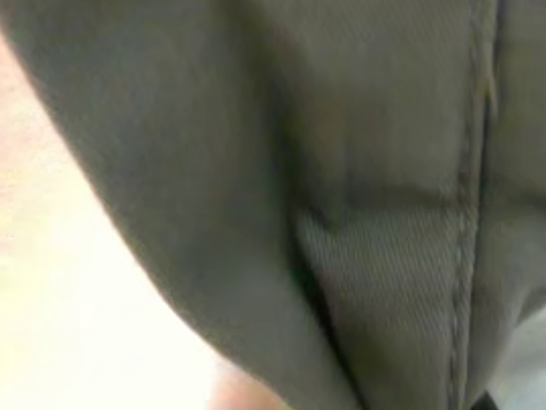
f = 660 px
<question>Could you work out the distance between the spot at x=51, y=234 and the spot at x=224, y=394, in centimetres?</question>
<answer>Approximately 8.9 centimetres.</answer>
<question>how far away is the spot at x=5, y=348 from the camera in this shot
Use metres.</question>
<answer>Approximately 0.230 metres.</answer>
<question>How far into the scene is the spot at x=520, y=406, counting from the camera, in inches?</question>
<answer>Approximately 8.6 inches.</answer>
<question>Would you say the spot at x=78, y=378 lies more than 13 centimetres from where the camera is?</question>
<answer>Yep.</answer>
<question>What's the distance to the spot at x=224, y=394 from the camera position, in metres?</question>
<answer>Approximately 0.239 metres.</answer>
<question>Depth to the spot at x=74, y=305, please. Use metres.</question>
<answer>Approximately 0.208 metres.</answer>
